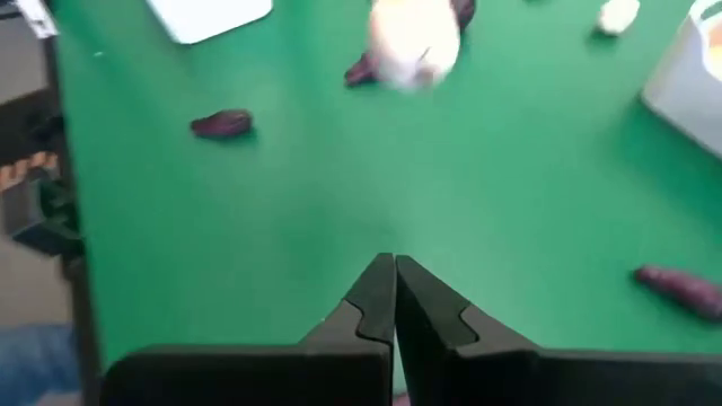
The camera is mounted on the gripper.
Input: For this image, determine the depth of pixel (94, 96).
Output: about 0.386 metres
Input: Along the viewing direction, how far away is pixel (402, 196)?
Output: about 0.301 metres
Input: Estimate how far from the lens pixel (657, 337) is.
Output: about 0.235 metres
